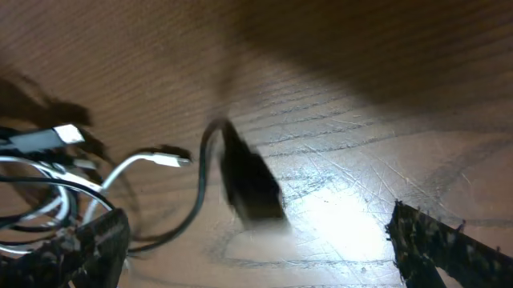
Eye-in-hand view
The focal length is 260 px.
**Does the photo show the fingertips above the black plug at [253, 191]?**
no

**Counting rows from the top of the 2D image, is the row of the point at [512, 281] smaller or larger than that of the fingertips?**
larger

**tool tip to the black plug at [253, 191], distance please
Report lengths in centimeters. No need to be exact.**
7 cm

